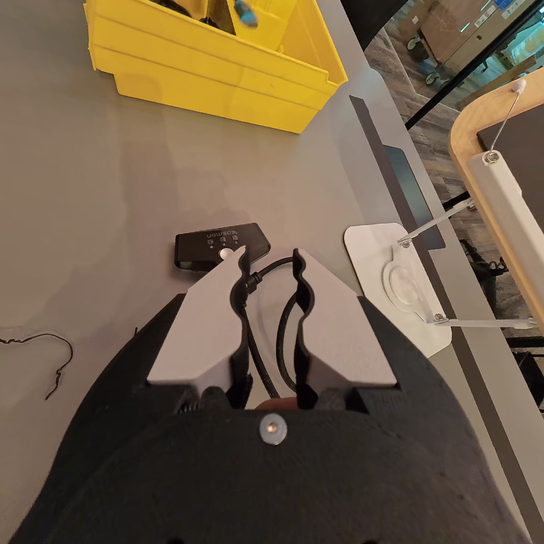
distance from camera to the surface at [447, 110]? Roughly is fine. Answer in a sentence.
Relative to the camera, the surface at [447, 110] sits at a depth of 292cm.
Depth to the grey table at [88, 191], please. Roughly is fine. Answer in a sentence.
The camera is separated from the grey table at [88, 191] by 23cm.
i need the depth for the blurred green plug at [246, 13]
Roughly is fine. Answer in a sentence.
The camera is separated from the blurred green plug at [246, 13] by 24cm.
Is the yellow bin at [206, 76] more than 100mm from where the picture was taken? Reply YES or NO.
YES
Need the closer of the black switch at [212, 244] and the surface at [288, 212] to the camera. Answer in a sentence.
Of the black switch at [212, 244] and the surface at [288, 212], the shallower in depth is the black switch at [212, 244].
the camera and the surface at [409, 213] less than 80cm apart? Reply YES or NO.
YES
